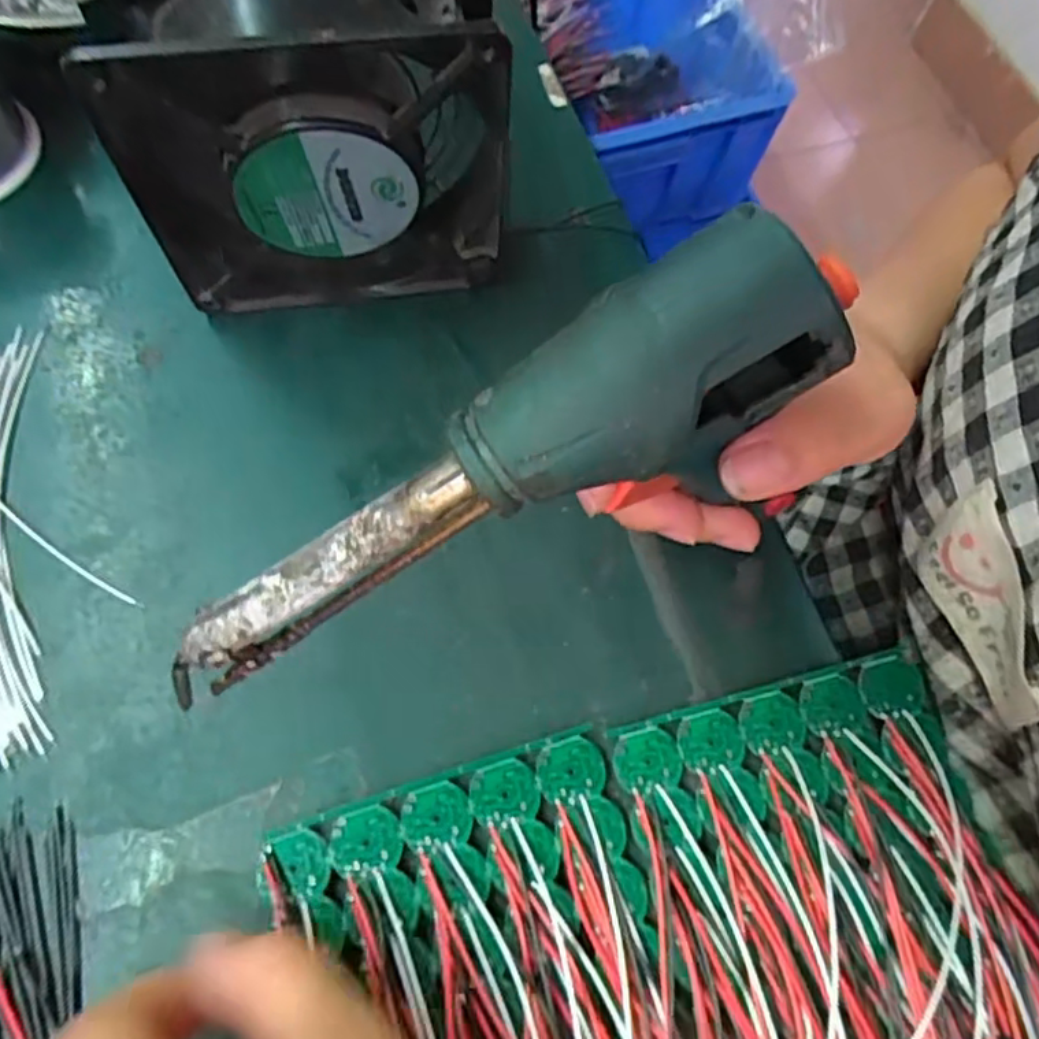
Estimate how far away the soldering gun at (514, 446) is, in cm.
18.2
